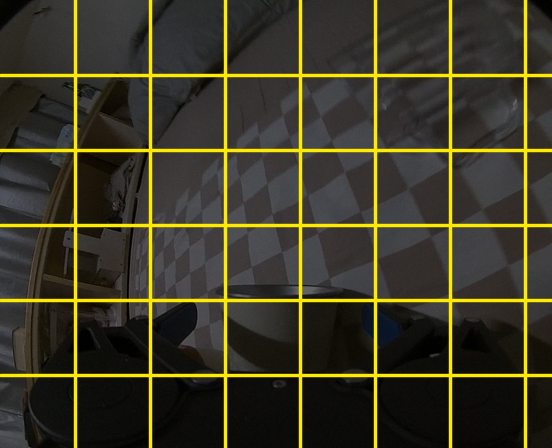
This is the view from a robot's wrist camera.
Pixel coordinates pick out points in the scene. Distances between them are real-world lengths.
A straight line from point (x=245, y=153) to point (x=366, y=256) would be 20.3 centimeters long.
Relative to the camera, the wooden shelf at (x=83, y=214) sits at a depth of 79.3 centimeters.
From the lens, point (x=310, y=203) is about 21.9 centimeters away.
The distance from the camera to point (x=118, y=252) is 65.9 centimeters.
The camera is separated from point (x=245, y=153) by 30.2 centimeters.
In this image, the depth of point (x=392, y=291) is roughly 15.6 centimeters.
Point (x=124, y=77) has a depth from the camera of 91.1 centimeters.
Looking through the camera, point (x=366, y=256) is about 17.5 centimeters away.
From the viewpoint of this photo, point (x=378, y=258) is 16.8 centimeters away.
